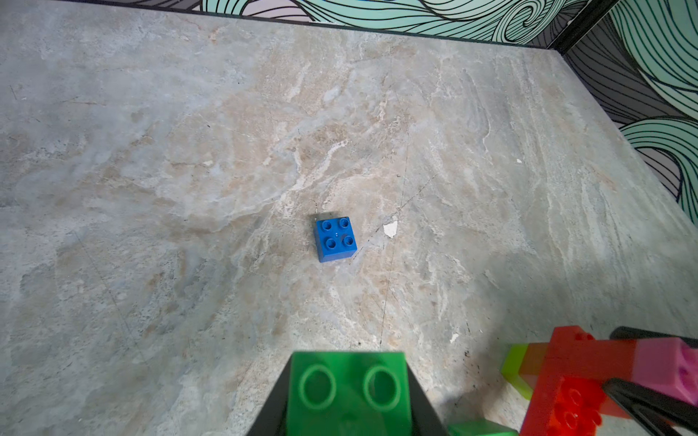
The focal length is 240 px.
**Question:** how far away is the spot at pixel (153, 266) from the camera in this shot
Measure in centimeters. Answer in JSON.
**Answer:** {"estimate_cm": 19.6}

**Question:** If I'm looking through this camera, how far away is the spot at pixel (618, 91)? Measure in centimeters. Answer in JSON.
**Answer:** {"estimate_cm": 50.2}

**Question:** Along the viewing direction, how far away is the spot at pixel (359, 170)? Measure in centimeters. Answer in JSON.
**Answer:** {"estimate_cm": 28.2}

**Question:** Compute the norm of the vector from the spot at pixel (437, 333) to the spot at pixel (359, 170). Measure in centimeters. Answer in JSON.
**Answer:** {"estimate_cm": 17.7}

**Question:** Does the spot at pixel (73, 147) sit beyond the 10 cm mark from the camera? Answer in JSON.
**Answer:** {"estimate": true}

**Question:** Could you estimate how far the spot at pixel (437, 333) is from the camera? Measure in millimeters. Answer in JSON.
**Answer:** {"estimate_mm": 229}

